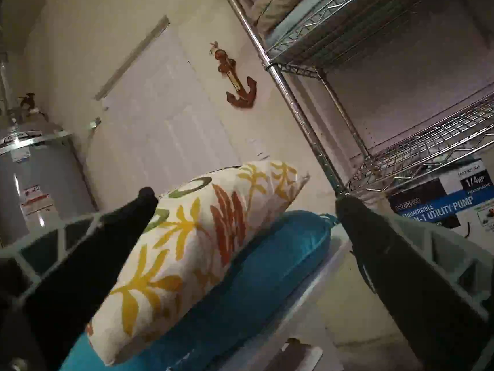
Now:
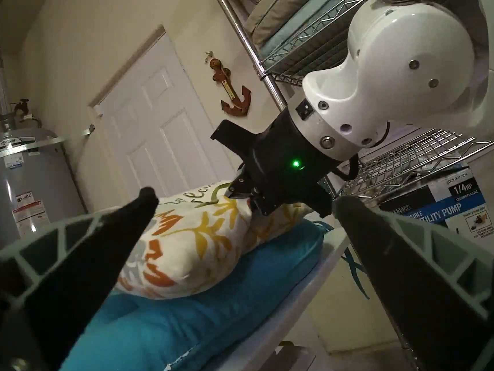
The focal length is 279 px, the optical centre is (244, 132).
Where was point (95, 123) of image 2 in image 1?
[102, 116]
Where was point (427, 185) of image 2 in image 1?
[438, 178]
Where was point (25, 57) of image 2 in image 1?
[30, 51]
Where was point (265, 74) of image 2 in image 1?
[270, 64]
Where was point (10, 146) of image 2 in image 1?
[17, 140]
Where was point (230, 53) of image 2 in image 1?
[235, 44]
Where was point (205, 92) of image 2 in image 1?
[210, 85]
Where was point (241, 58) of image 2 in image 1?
[246, 48]
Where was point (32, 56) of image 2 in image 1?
[38, 50]
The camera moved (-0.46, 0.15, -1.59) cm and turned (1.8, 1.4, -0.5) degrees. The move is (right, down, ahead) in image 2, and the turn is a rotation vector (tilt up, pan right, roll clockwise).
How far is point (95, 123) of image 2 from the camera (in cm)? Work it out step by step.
Match in image 1: (102, 116)
Lens distortion: too large to triangulate
Estimated depth ≈ 188.0 cm
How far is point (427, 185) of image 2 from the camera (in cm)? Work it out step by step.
Match in image 1: (438, 178)
Lens distortion: too large to triangulate
Estimated depth ≈ 54.0 cm
